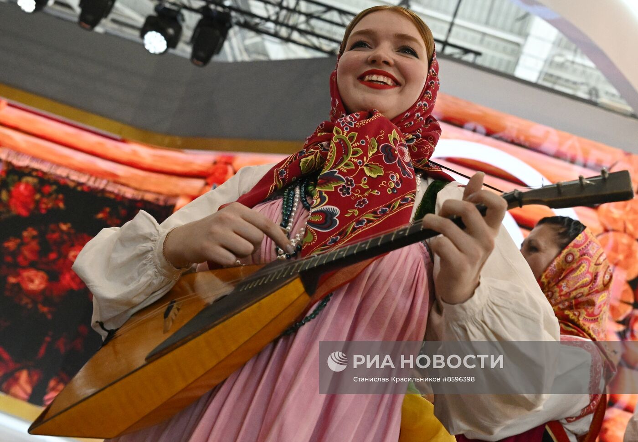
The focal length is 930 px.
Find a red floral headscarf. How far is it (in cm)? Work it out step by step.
Location: (360, 169)
Opposite edges: (249, 205), (438, 87)
Span in pixels = √((438 - 249)² + (205 - 87)²) = 223 px
Actual span ≈ 26.3 cm
Depth = focal length × actual span / span in pixels = 930 × 26.3 / 223 = 109.7 cm
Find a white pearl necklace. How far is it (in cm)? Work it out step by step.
Location: (290, 223)
Opposite edges: (285, 258), (298, 186)
Span in pixels = √((298 - 285)² + (258 - 186)²) = 73 px
Actual span ≈ 8.6 cm
Depth = focal length × actual span / span in pixels = 930 × 8.6 / 73 = 109.6 cm
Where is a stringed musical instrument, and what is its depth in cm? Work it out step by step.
Location: (234, 326)
Opposite edges: (28, 429), (627, 175)
Span in pixels = √((627 - 28)² + (429 - 175)²) = 651 px
Actual span ≈ 68.7 cm
Depth = focal length × actual span / span in pixels = 930 × 68.7 / 651 = 98.1 cm
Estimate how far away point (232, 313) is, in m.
0.97
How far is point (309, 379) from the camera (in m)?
0.99
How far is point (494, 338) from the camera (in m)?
0.98
